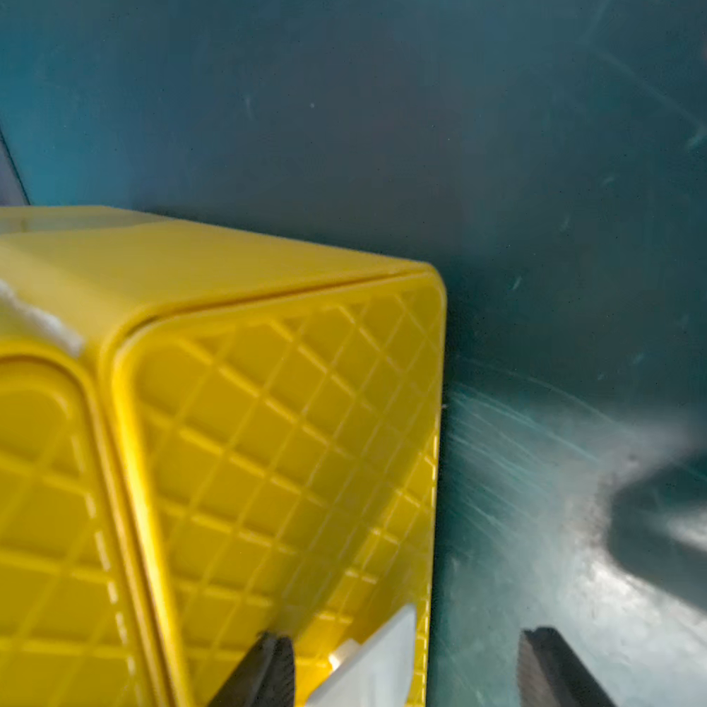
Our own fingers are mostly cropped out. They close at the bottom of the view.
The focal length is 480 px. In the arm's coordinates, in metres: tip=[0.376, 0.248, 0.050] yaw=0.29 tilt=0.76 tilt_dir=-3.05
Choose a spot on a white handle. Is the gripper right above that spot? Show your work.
White handle: pixel (359, 703)
Where the gripper would land: (521, 572)
Error right in the picture ≈ -0.014 m
Error up in the picture ≈ -0.017 m
Picture right, in the arm's axes = (cos(yaw), sin(yaw)) = (cos(0.29), sin(0.29)) = (0.958, 0.286)
Picture up, in the arm's axes = (-sin(yaw), cos(yaw)) = (-0.286, 0.958)
Move = error right × picture right + error up × picture up = -0.014 × (0.958, 0.286) + (-0.017) × (-0.286, 0.958) = (-0.009, -0.020) m
Goal = tip + move = (0.376, 0.248) + (-0.009, -0.020) = (0.367, 0.228) m
Distance to move = √((-0.009)² + (-0.020)²) = 0.022 m
Lined up (within 0.02 m)? 0.022 ≥ 0.02, so no
